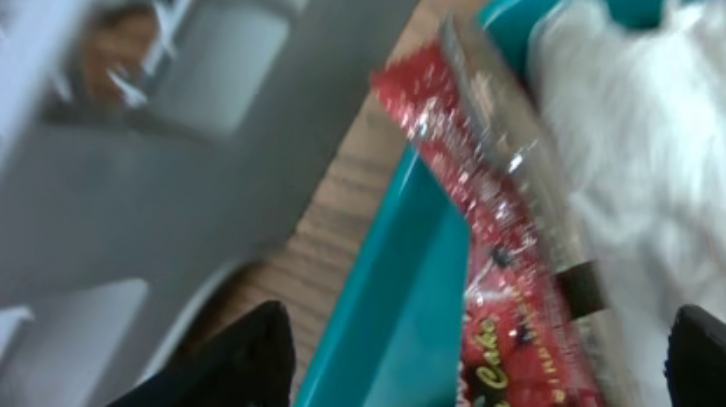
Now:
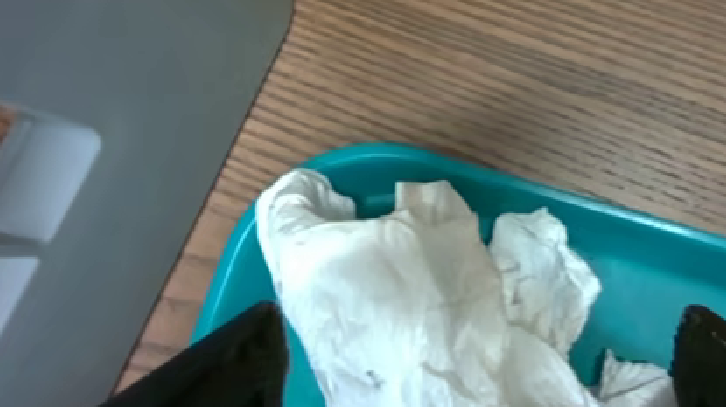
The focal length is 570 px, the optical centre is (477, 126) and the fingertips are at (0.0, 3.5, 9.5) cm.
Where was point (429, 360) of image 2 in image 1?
[725, 193]
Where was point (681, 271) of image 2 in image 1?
out of view
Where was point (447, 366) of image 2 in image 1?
out of view
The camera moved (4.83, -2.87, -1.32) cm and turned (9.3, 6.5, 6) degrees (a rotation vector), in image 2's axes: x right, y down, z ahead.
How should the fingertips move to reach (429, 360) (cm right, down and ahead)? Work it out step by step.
In image 1: (725, 193)
Lens distortion: small
With the camera's turn undone = (725, 193) rotated by (-9.3, -6.5, -6) degrees = (667, 261)
Shift in x = 667 - 429 = 238 px
Pixels from centre = 667 - 477 = 190 px
Depth = (focal length * move right - pixels from centre * move ahead) / shift = (570 * 4.83 - 190 * (-1.32)) / 238 = (2753.1 - (-250.8)) / 238 = 3003.9 / 238 = 12.6 cm
Right of the camera = (x - centre x) * depth / focal length = (429 - 477) * 12.6 / 570 = -1.1 cm
Down from the camera = (y - centre y) * depth / focal length = (360 - 126) * 12.6 / 570 = 5.2 cm
From the fingertips = (right, down, depth) - fingertips = (-1.1, 5.2, 12.6) - (0.0, 3.5, 9.5) = (-1.1, 1.7, 3.1) cm
Would the fingertips close on that exact spot? no
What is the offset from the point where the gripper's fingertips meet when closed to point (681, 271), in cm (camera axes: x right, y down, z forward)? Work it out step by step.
In image 1: out of view, so can't triangulate
Estimated depth ≈ 17.6 cm
Right of the camera = (x - centre x) * depth / focal length = (681 - 477) * 17.6 / 570 = 6.3 cm
Down from the camera = (y - centre y) * depth / focal length = (271 - 126) * 17.6 / 570 = 4.5 cm
From the fingertips = (right, down, depth) - fingertips = (6.3, 4.5, 17.6) - (0.0, 3.5, 9.5) = (6.3, 1.0, 8.1) cm
Would the fingertips close on that exact spot? no
